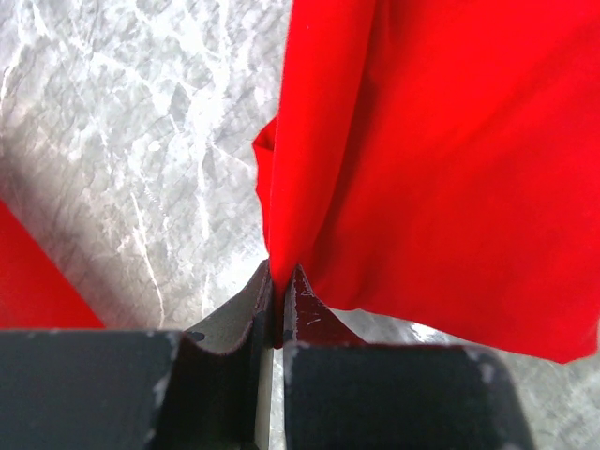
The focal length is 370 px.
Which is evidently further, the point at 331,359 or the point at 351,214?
the point at 351,214

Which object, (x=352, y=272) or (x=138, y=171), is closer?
(x=352, y=272)

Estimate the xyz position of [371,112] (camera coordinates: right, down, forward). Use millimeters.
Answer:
(38, -59, 188)

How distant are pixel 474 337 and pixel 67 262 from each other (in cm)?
25.8

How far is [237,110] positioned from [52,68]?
13.5cm

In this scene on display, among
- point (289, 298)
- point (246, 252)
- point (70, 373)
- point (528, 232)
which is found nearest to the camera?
point (70, 373)

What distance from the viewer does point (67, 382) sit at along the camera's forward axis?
1.23 inches

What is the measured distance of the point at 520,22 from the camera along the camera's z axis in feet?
0.559

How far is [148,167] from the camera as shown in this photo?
0.231m

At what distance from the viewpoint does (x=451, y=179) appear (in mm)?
187

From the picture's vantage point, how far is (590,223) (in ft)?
0.576

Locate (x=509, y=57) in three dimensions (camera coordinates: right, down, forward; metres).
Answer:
(0.101, -0.081, 0.174)

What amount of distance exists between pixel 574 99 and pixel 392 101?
84 mm

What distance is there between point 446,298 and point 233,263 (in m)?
0.122

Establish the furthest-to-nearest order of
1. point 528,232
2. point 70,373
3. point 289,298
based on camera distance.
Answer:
point 528,232, point 289,298, point 70,373

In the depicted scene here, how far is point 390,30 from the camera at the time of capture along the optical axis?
181mm

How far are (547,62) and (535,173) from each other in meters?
0.052

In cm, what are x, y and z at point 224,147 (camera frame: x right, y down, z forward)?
(-4.5, -4.8, 22.1)

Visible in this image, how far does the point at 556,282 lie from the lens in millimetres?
179

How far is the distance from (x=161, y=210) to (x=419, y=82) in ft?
0.548

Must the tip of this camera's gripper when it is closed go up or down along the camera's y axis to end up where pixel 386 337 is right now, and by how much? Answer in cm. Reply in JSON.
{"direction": "down", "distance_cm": 4.5}

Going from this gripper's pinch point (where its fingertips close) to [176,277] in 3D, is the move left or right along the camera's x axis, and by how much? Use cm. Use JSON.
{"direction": "left", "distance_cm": 7.1}

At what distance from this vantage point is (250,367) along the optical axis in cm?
5.9

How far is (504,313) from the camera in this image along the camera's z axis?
0.609ft

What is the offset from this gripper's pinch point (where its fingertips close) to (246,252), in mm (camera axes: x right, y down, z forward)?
(-26, -3, 72)

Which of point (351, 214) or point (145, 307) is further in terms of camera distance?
point (145, 307)

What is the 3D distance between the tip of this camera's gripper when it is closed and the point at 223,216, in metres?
0.087
